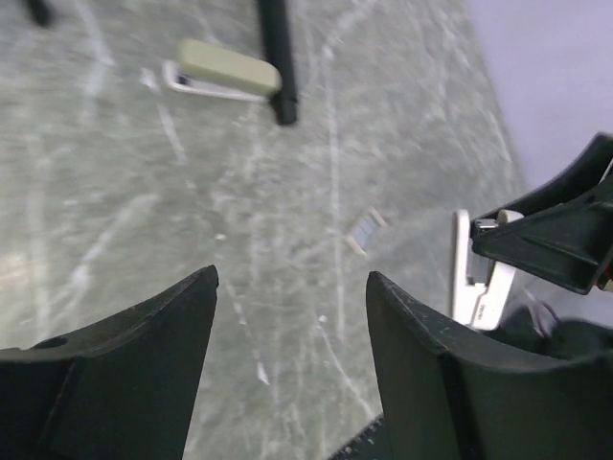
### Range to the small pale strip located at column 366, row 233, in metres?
0.456 m

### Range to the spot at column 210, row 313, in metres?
0.142 m

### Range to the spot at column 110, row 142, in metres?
0.325 m

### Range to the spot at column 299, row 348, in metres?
0.389 m

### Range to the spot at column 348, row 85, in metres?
0.486 m

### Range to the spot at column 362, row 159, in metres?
0.478 m

